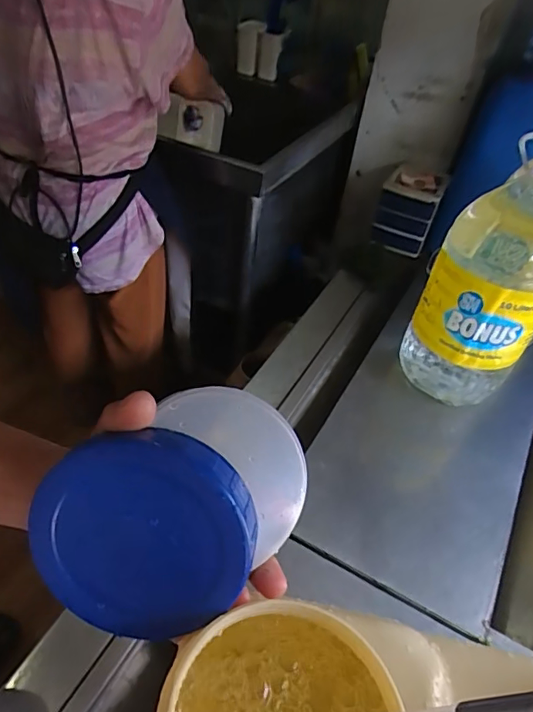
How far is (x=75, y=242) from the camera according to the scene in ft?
3.49

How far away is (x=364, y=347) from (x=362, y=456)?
0.29 m

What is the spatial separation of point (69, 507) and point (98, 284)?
0.98 m

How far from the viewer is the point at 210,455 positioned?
9.83 inches

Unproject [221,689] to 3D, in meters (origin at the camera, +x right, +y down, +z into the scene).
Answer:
(-0.024, 0.177, 0.245)

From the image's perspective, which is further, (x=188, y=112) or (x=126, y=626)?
(x=188, y=112)

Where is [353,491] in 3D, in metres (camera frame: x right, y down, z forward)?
(0.144, 0.232, 0.827)

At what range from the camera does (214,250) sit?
1.30 m

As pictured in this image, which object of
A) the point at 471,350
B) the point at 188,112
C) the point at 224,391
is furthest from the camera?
the point at 188,112

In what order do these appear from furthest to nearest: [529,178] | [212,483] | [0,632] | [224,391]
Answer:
[0,632] > [529,178] > [224,391] > [212,483]

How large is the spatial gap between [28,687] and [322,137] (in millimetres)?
1328

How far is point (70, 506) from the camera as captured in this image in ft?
0.80

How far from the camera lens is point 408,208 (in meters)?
1.35

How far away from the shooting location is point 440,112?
4.715 ft

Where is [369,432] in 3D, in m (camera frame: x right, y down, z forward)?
(0.205, 0.159, 1.003)

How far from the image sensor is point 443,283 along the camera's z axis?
886mm

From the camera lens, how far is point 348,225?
5.551ft

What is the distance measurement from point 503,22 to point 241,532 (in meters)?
1.41

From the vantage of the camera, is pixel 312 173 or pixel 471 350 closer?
pixel 471 350

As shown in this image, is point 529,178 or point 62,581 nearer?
point 62,581

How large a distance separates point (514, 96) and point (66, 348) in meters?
1.33

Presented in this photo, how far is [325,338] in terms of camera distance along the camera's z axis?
1113mm

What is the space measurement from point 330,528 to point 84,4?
95.4 centimetres
